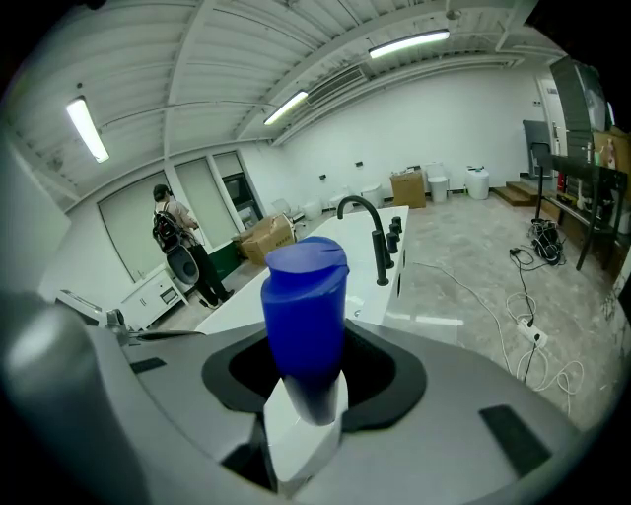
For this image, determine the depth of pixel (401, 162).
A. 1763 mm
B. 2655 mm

B. 2655 mm

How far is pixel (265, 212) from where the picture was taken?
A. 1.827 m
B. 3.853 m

B. 3.853 m

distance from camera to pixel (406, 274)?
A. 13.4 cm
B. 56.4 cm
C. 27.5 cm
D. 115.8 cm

D. 115.8 cm

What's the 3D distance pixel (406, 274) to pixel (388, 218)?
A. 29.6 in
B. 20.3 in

B. 20.3 in

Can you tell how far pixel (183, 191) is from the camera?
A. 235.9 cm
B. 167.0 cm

A. 235.9 cm

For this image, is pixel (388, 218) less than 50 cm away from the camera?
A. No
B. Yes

A. No

